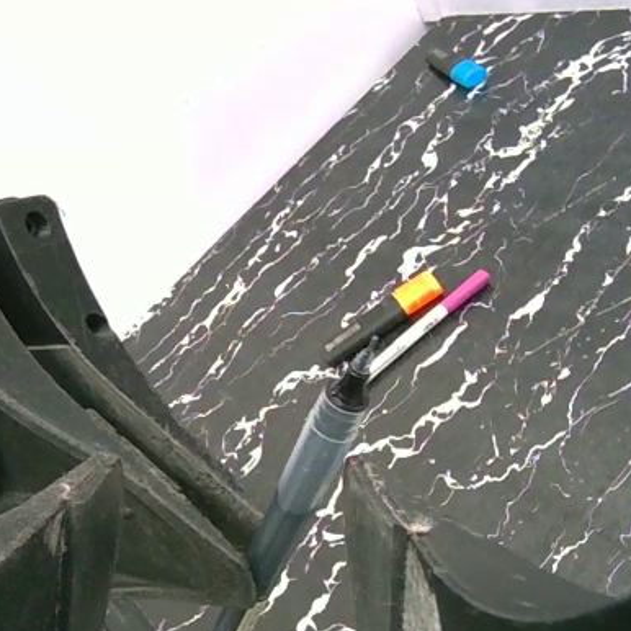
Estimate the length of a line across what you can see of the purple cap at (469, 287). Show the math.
Actual span ≈ 4.2 cm
Opposite edges: (444, 308), (488, 273)
Apparent span = √((488 - 444)² + (308 - 273)²) = 56 px
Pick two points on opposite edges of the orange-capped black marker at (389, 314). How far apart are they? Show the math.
Actual span ≈ 10.8 cm
Opposite edges: (325, 361), (438, 279)
Apparent span = √((438 - 325)² + (361 - 279)²) = 140 px
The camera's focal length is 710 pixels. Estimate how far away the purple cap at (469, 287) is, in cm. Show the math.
Distance = focal length × actual span / apparent span = 710 × 4.2 / 56 = 53.2 cm
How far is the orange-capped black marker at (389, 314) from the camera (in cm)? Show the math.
Distance = focal length × actual span / apparent span = 710 × 10.8 / 140 = 54.8 cm
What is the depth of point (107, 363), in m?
0.189
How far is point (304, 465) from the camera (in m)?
0.141
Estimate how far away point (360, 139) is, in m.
0.770
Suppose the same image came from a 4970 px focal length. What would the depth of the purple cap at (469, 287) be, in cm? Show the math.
Distance = focal length × actual span / apparent span = 4970 × 4.2 / 56 = 372.8 cm
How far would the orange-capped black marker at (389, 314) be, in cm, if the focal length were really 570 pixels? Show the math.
Distance = focal length × actual span / apparent span = 570 × 10.8 / 140 = 44.0 cm
